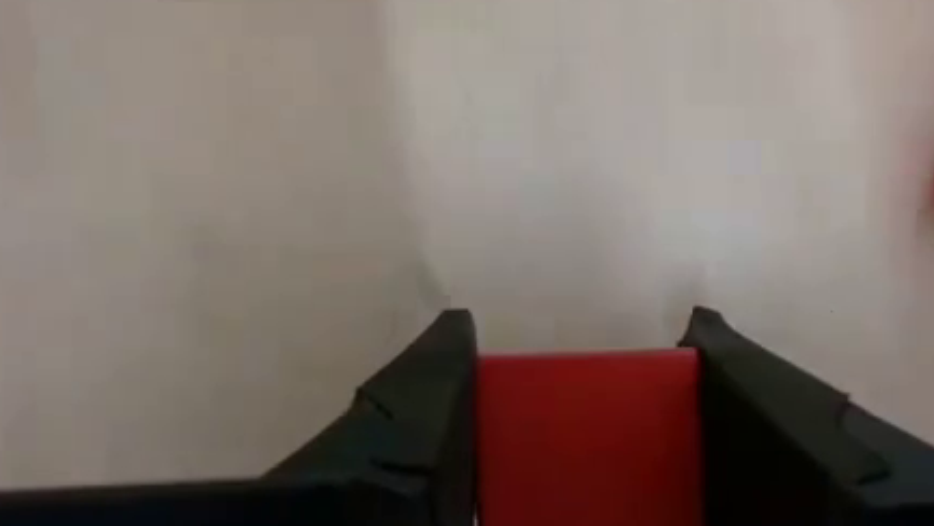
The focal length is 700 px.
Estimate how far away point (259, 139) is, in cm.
14.2
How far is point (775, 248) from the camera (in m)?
0.141
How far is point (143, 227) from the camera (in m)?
0.141
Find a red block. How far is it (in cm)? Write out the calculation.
Pixel: (589, 436)
Endpoints: (478, 484), (700, 476)
Span in the image = sqrt((700 - 478)**2 + (484 - 476)**2) = 222 px
Actual span ~ 2.7 cm
Distance from the camera = focal length * actual span / span in the image = 700 * 2.7 / 222 = 8.5 cm
